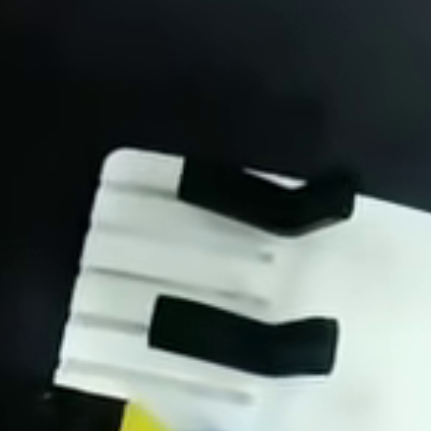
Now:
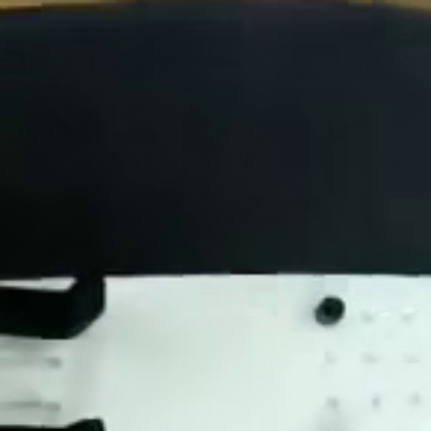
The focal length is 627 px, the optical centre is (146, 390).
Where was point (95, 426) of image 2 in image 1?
[328, 326]
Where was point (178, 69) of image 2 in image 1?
[408, 15]
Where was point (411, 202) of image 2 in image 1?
out of view
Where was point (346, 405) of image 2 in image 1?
out of view
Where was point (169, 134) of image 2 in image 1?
[398, 71]
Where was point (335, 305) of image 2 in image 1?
out of view
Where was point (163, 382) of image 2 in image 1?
[372, 302]
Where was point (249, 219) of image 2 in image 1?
out of view
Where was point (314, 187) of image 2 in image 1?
out of view
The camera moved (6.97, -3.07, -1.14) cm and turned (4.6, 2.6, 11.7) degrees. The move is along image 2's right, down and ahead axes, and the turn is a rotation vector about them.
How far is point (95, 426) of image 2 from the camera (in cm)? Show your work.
In image 1: (328, 326)
Lens distortion: too large to triangulate
Depth by eye ≈ 23.0 cm
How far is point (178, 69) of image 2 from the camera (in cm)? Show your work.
In image 1: (408, 15)
Lens distortion: too large to triangulate
Depth by eye ≈ 30.5 cm
